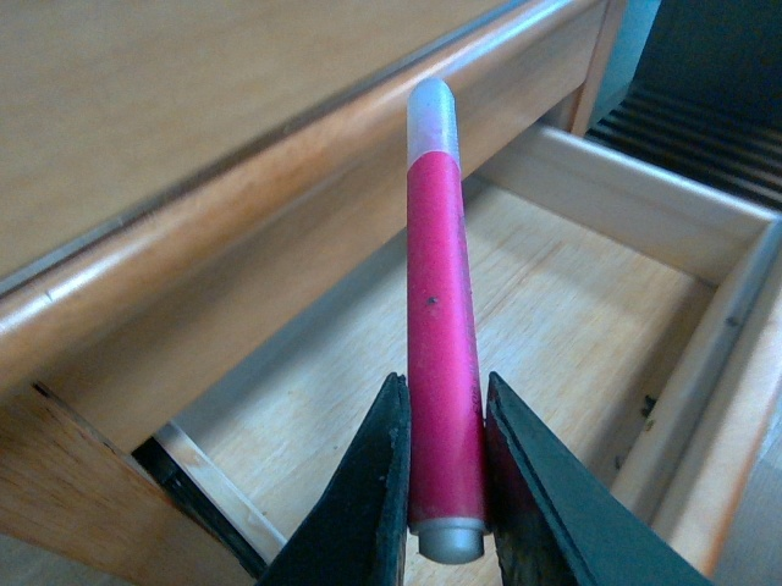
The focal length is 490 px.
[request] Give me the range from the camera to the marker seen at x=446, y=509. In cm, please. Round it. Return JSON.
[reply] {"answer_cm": 8}
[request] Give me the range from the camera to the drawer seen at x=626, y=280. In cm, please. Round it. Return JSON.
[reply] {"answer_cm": 38}
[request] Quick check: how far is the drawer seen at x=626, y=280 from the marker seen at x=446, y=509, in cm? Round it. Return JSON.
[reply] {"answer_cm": 35}
